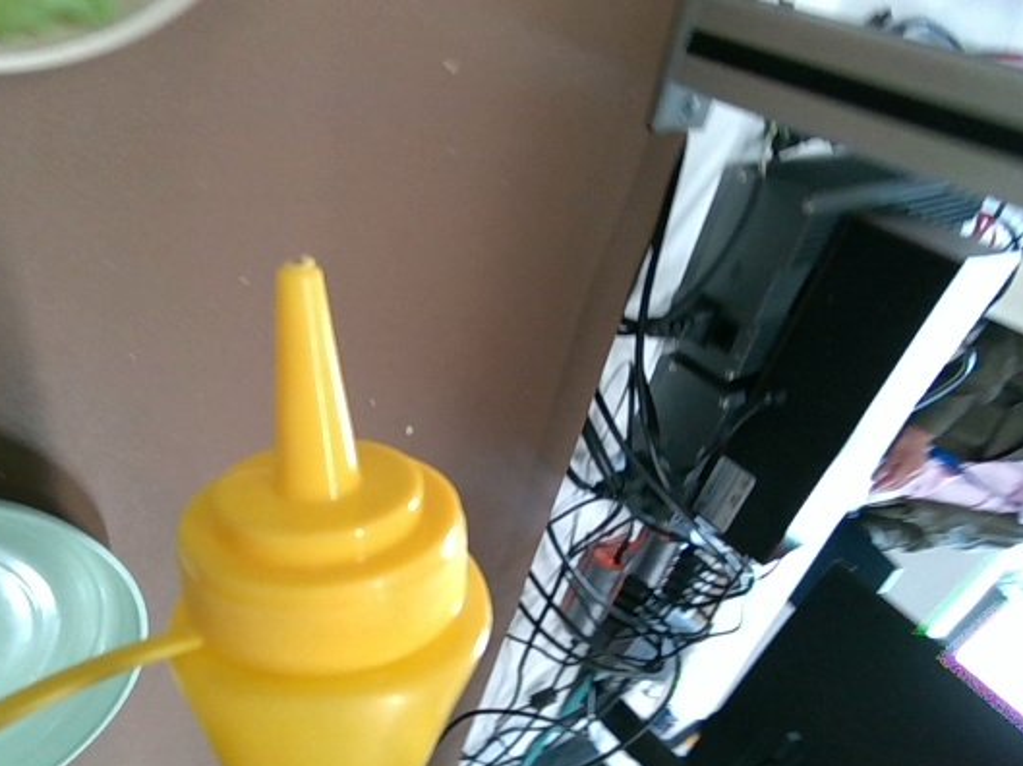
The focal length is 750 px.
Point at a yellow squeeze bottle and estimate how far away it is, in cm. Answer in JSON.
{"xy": [337, 598], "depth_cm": 9.3}
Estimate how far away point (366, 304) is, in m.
0.34
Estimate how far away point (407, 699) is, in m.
0.10
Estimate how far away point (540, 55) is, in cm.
31.0
